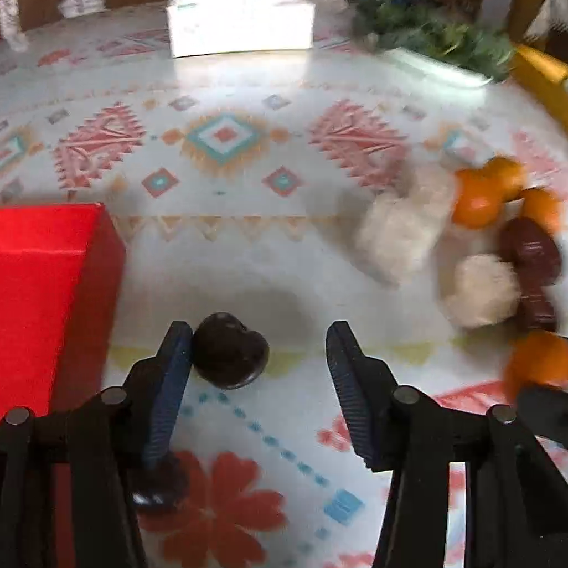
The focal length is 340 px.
Q: To grasp the dark round fruit @ (232,353), what opening width is needed? Roughly is fine. Spell it out.
A: one inch
Q: farther from camera: the small orange @ (478,206) or the dark round fruit @ (232,353)?
A: the small orange
Q: How far is it from the small orange @ (478,206) over to the dark round fruit @ (232,353)? Roughly is fine. Spell it out.
A: six inches
